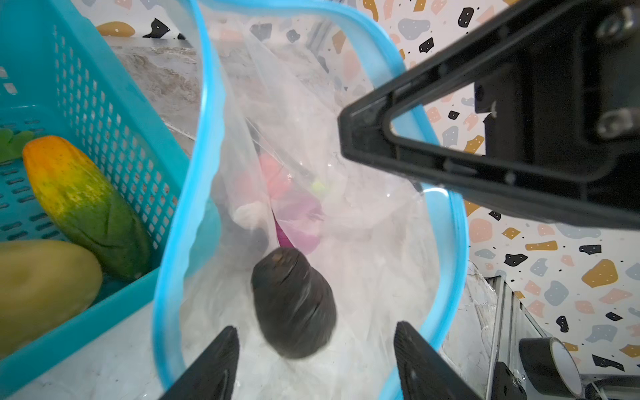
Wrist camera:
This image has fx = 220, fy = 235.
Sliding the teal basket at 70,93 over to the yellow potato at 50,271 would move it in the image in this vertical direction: down.
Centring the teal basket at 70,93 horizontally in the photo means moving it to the right.
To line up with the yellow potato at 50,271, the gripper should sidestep left.
